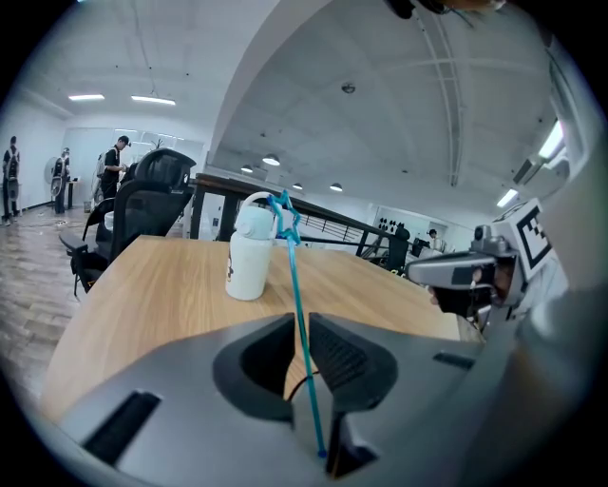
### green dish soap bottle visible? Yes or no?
No

